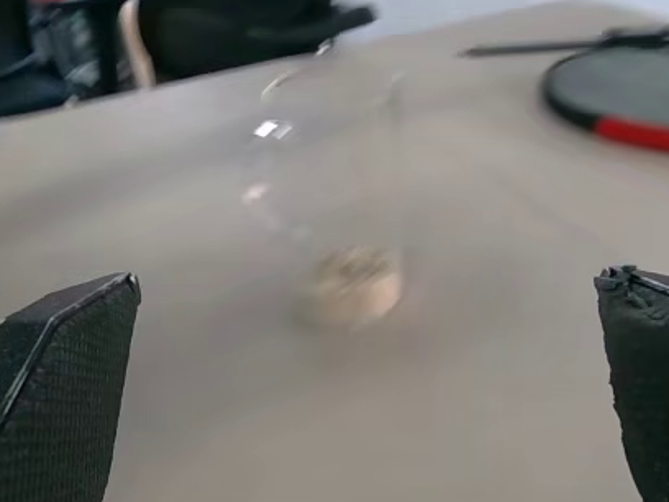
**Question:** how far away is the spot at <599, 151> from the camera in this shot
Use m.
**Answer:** It's about 0.489 m away.

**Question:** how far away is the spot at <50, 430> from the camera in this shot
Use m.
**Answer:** It's about 0.067 m away.

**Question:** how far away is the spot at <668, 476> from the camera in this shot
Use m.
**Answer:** It's about 0.081 m away.

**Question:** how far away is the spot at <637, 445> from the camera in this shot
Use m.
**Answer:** It's about 0.088 m away.

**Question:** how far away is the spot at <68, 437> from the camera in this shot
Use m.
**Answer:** It's about 0.071 m away.

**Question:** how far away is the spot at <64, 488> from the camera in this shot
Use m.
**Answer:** It's about 0.070 m away.

